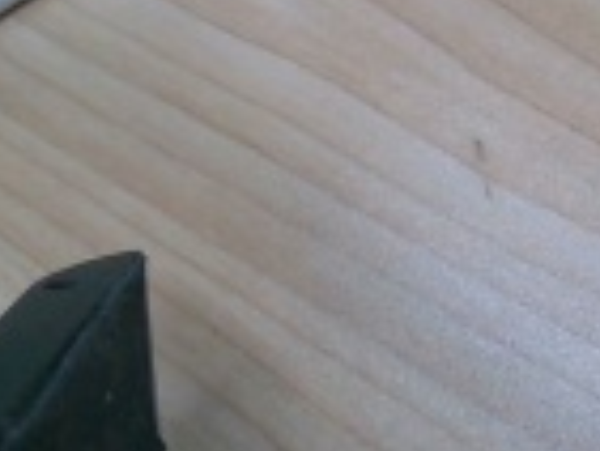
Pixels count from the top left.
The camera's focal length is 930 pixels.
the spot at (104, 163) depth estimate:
12.9 cm
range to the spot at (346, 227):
12.1 cm
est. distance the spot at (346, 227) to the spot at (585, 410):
3.8 cm
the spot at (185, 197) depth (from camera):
12.5 cm
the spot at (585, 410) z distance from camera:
10.6 cm
